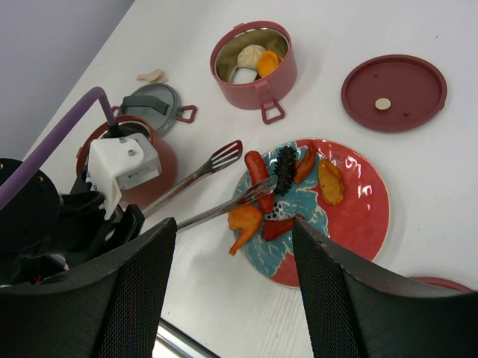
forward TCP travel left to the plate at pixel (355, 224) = 120 mm
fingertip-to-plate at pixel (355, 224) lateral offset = 156 mm right
